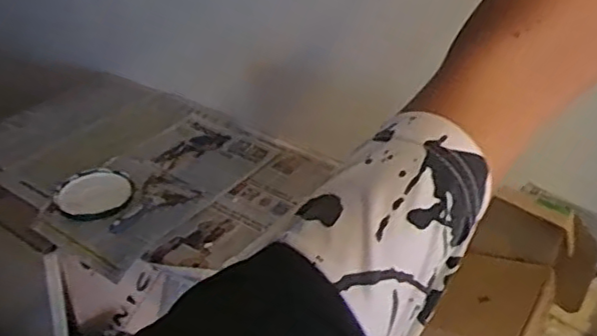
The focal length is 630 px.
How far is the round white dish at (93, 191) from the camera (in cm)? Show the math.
Edge pixels: (54, 205), (133, 182)
Actual size ~ 18.5 cm
Size in the image = sqrt((133 - 54)**2 + (205 - 182)**2) = 82 px
Distance from the camera = focal length * actual size / size in the image = 630 * 18.5 / 82 = 142.1 cm
